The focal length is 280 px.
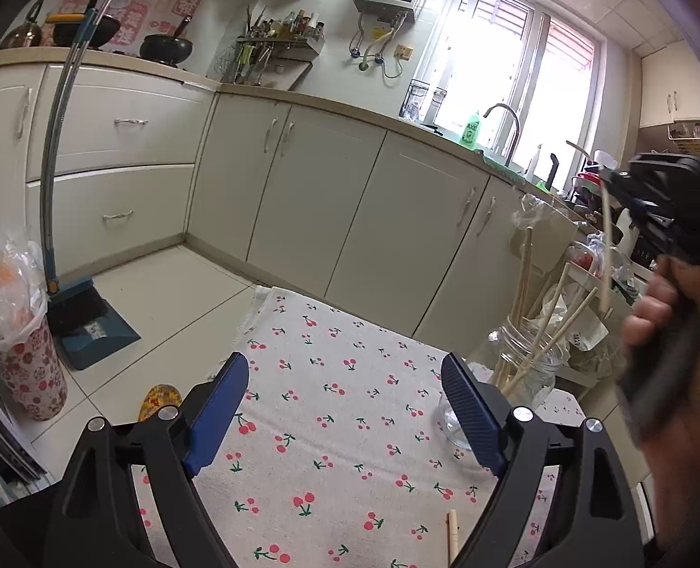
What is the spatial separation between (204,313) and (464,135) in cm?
146.2

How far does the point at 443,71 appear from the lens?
121.1cm

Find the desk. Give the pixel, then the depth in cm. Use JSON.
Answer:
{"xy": [345, 394], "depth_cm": 23.6}

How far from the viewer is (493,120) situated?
4.084ft

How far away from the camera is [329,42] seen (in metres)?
1.176

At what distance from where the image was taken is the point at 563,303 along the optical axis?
0.685 meters

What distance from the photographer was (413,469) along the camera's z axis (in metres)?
0.183

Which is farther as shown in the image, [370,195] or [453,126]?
[453,126]

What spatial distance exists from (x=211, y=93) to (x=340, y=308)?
1072 millimetres

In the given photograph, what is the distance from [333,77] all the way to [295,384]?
161.9 centimetres

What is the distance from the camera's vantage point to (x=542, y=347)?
0.191 m

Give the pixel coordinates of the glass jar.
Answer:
(527,367)

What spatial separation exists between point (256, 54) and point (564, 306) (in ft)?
6.129

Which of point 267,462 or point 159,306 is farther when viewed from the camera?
point 159,306

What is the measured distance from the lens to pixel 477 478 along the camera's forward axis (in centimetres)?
18.5

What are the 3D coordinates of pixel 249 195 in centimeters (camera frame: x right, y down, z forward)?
(-40.0, -35.5, 103.5)

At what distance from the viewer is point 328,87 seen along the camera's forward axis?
4.223ft

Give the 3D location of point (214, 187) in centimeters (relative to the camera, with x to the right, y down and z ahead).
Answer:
(-58.3, -41.5, 106.3)

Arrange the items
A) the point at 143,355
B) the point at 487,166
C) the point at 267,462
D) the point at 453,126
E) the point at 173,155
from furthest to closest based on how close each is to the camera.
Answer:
the point at 453,126
the point at 173,155
the point at 487,166
the point at 143,355
the point at 267,462
